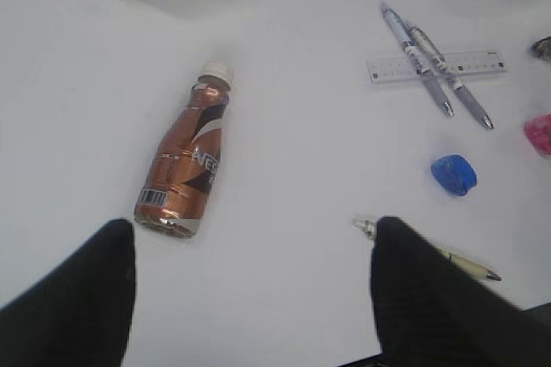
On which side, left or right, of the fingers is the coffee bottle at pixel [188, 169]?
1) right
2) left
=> 2
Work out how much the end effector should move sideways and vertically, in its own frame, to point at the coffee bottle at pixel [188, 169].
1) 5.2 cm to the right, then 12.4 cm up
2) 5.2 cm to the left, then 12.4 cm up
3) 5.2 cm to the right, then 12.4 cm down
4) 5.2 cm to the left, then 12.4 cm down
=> 4
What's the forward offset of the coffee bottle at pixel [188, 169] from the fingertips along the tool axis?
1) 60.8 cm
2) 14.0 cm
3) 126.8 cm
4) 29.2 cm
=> 4
